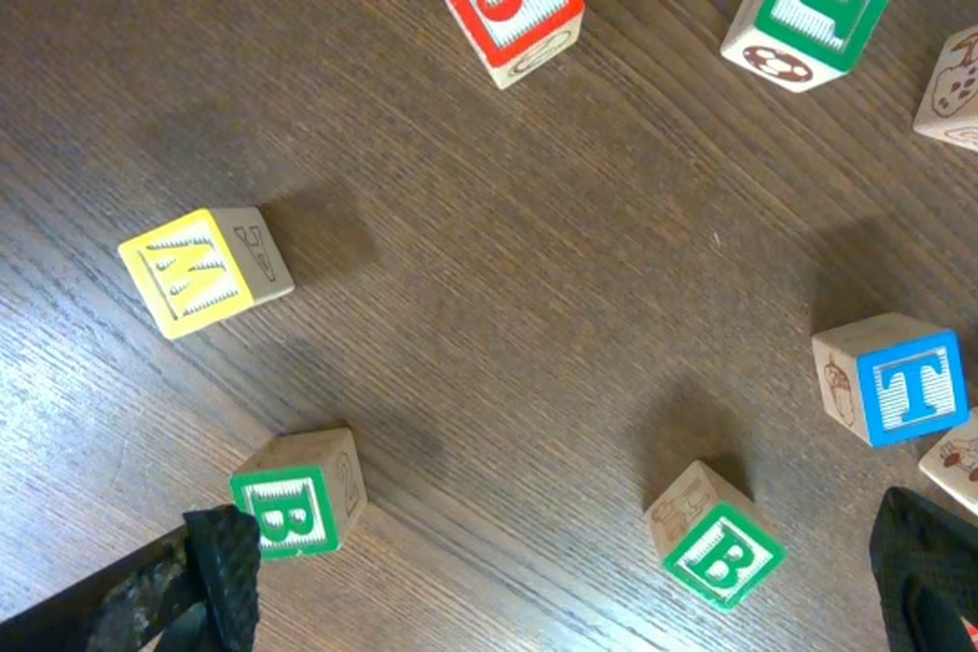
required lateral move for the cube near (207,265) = Left.
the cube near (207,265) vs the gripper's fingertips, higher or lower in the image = Higher.
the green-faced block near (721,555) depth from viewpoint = 7.3 inches.
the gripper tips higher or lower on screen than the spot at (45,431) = Lower.
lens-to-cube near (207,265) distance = 6.6 inches.
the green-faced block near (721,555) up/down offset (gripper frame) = 2.9 inches down.
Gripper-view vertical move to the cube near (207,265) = Up.
